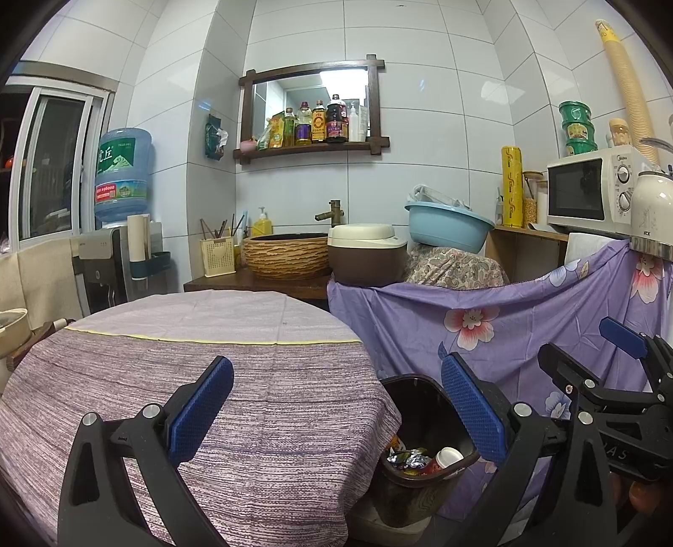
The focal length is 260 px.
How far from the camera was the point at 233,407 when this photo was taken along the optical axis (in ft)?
0.892

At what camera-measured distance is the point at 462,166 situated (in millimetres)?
1077

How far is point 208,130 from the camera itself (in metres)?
0.909

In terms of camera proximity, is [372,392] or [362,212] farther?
[362,212]

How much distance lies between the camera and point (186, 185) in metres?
0.867

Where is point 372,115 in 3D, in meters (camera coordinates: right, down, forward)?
(0.168, -0.750, 1.062)

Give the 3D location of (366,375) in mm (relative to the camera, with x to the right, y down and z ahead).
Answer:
(43, 146, 352)

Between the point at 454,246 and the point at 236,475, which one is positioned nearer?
the point at 236,475

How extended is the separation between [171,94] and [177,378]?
3.922 feet

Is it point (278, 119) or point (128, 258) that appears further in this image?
point (278, 119)

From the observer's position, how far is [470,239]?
2.582 ft

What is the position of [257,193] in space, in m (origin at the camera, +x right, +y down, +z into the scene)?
(-0.404, -0.412, 1.241)

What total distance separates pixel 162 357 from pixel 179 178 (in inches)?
31.64

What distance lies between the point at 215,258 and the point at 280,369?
77.5 centimetres

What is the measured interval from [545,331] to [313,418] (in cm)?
55.0

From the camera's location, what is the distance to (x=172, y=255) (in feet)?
3.076

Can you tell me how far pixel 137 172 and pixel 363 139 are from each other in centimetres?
98.1

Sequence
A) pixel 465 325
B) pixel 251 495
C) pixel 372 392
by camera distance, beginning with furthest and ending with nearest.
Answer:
1. pixel 465 325
2. pixel 372 392
3. pixel 251 495

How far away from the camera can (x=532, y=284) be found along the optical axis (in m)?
0.471

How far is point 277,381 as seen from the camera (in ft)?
1.100

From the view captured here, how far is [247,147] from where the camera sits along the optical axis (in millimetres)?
1104

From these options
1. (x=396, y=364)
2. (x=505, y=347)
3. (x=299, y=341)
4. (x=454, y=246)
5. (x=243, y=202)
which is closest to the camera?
(x=299, y=341)

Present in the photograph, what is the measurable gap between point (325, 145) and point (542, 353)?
3.778 ft
